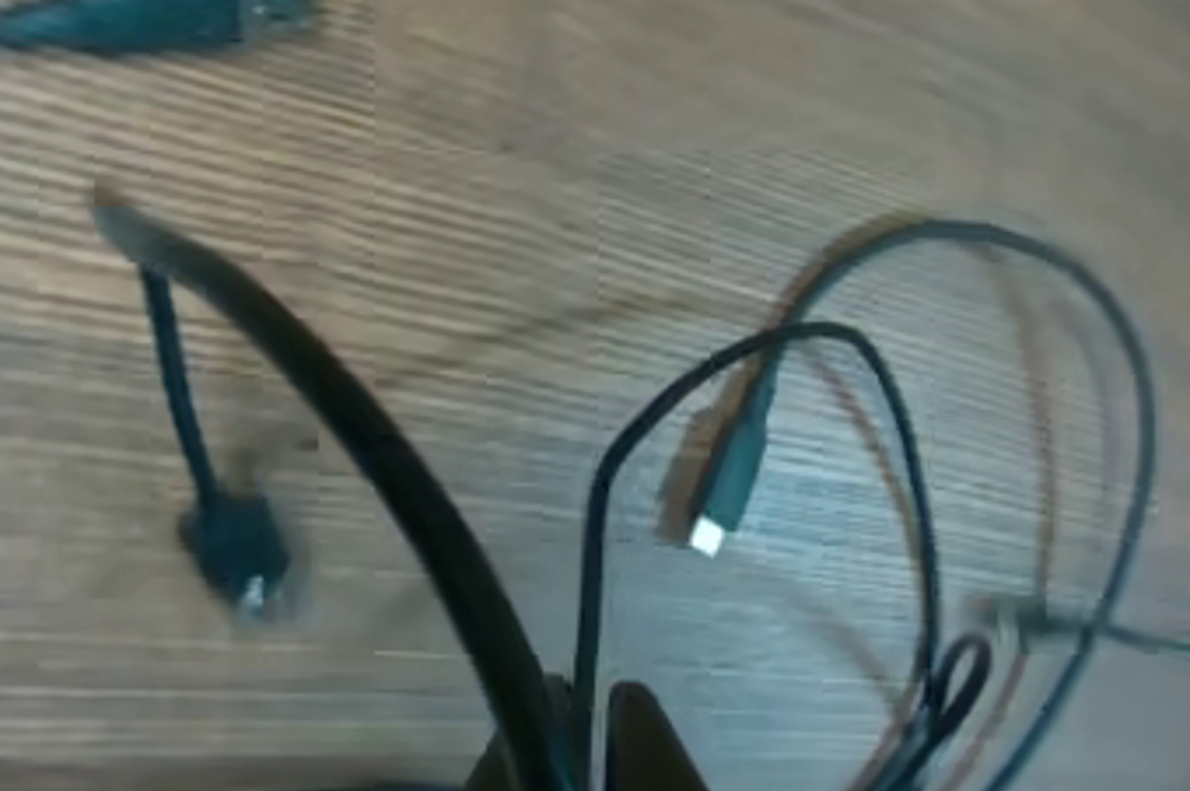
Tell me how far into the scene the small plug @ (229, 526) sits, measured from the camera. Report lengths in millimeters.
Its depth is about 198 mm.

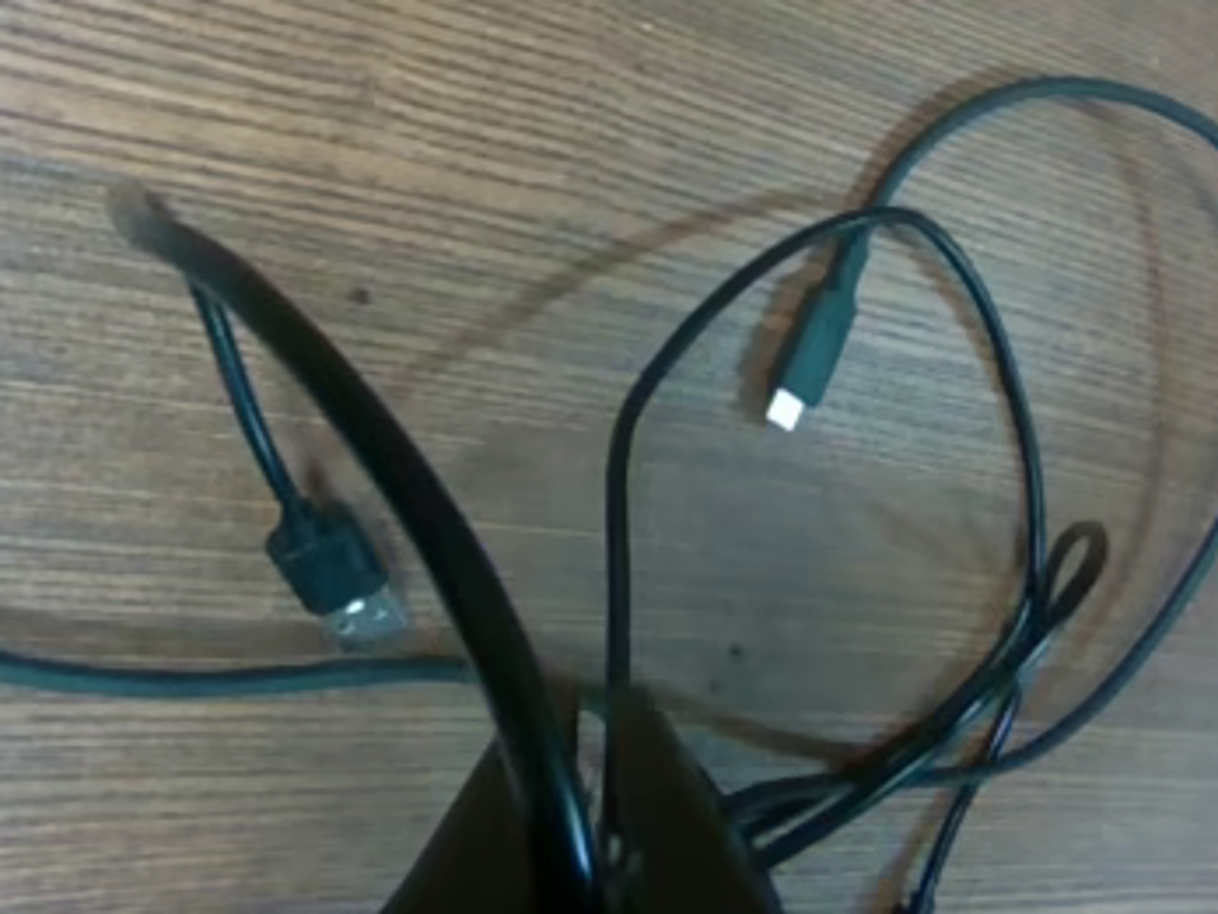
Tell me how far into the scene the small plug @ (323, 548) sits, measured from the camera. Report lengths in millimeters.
Its depth is about 187 mm.

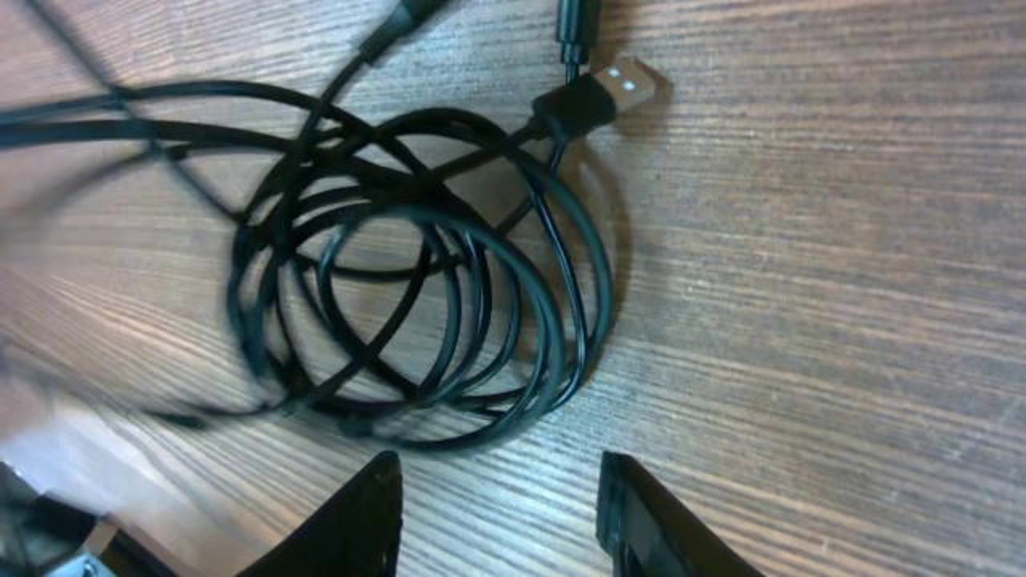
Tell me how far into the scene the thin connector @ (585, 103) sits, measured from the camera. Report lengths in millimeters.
Its depth is about 131 mm.

